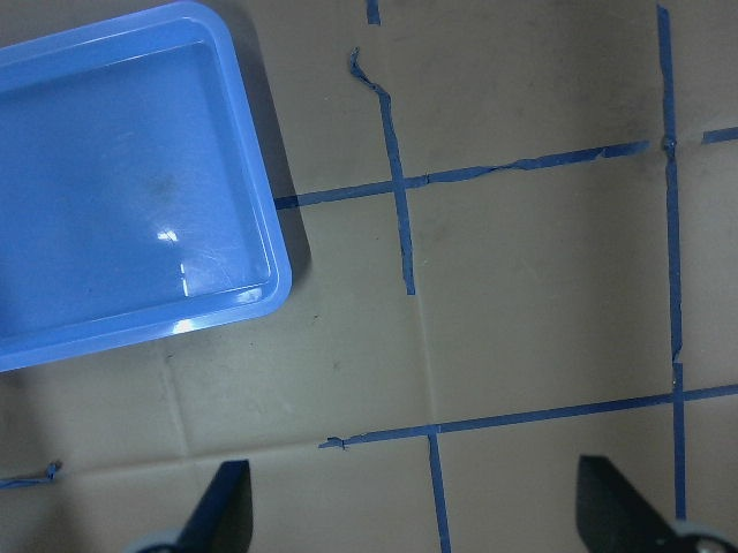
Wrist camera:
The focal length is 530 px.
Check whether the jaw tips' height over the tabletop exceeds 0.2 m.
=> yes
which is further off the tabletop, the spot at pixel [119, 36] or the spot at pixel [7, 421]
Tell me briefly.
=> The spot at pixel [119, 36] is higher.
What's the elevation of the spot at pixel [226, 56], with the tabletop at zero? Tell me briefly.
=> It's 0.031 m up.
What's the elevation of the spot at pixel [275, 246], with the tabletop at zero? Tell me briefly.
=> Its height is 0.031 m.
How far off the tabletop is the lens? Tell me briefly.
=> The camera is at 0.481 m.
